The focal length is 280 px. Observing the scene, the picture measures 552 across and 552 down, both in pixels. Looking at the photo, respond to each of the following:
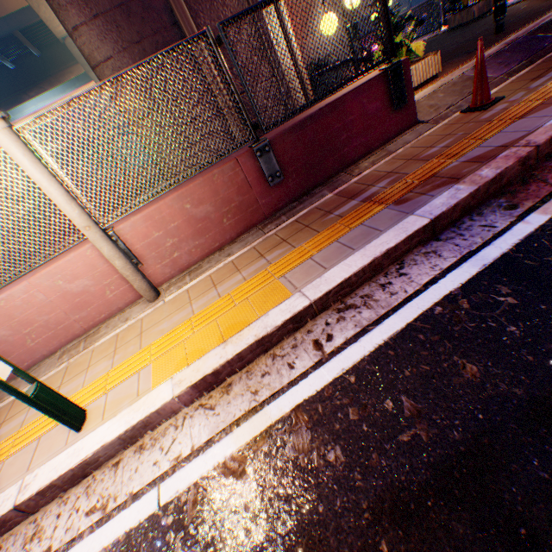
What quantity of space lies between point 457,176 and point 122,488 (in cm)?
414

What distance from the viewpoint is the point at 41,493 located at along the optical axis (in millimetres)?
2119

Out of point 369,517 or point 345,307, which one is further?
point 345,307

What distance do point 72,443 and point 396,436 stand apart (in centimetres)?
257

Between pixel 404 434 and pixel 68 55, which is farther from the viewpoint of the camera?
pixel 68 55

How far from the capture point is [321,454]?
5.41 ft

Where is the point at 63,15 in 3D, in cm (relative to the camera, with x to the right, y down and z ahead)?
(-285, -349, 370)

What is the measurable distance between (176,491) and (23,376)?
1544mm

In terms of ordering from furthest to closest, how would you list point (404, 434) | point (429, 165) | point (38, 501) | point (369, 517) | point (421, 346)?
point (429, 165) → point (38, 501) → point (421, 346) → point (404, 434) → point (369, 517)

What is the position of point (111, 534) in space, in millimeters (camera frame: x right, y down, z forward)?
(-1083, 1703, 1819)

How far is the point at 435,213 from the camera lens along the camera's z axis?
2.61m

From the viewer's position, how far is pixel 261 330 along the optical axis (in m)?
2.39

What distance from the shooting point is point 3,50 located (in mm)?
16172

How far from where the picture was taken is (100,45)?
12.8 feet

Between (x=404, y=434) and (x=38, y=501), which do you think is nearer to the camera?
(x=404, y=434)

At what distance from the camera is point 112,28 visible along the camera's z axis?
12.7ft

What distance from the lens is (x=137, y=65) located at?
2.81 metres

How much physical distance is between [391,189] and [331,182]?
1120 millimetres

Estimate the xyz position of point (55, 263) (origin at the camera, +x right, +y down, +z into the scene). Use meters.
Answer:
(-2.72, -0.15, 3.41)

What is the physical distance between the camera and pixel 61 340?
3.76 m

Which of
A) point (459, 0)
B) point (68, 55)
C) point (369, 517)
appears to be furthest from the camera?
point (68, 55)

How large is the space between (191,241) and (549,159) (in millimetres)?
4202

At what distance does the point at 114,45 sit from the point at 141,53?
0.34 metres
